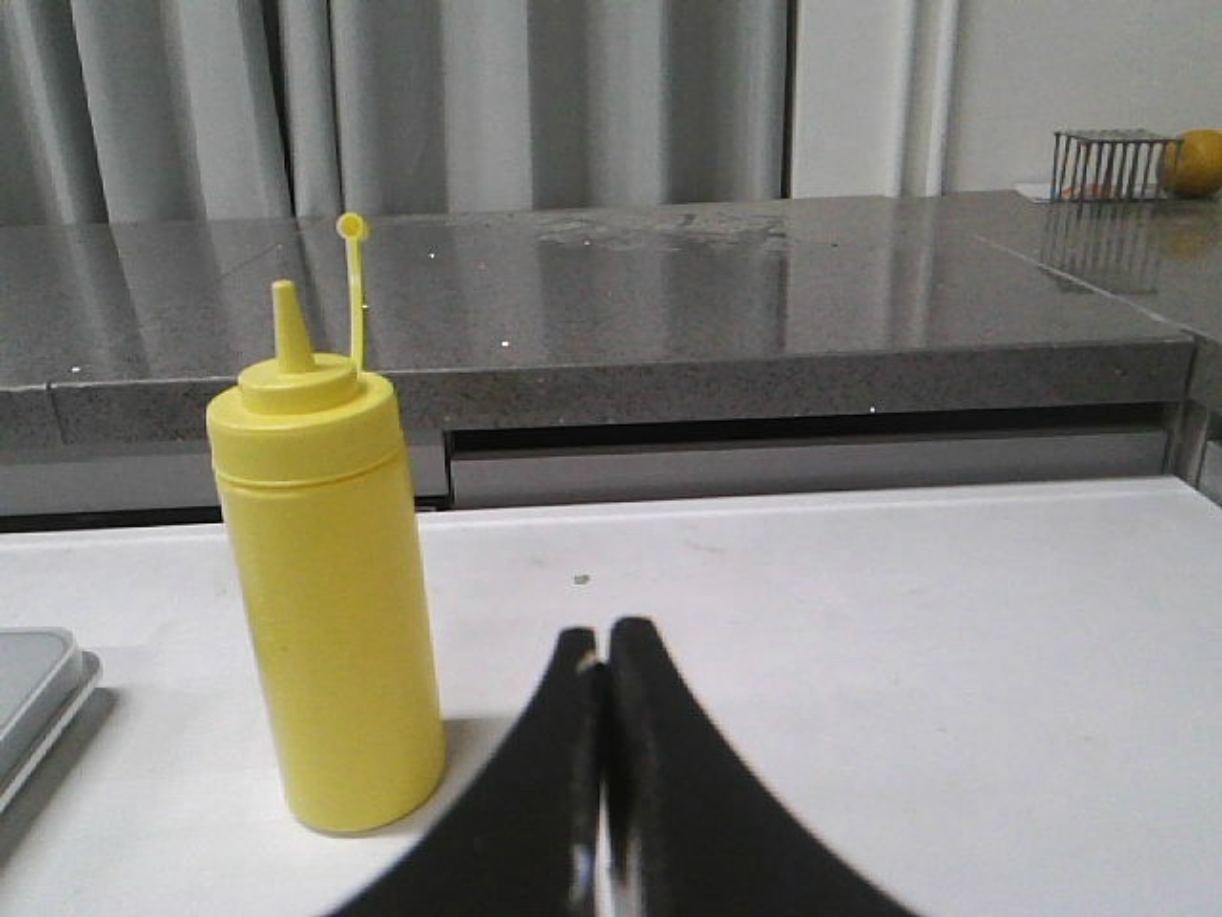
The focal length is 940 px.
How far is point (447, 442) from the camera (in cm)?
59.8
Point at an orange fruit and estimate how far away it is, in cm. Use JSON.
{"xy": [1194, 157], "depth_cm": 100.0}
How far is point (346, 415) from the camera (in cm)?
29.9
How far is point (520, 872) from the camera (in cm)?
6.5
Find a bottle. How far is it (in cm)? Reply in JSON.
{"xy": [308, 434], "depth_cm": 29.3}
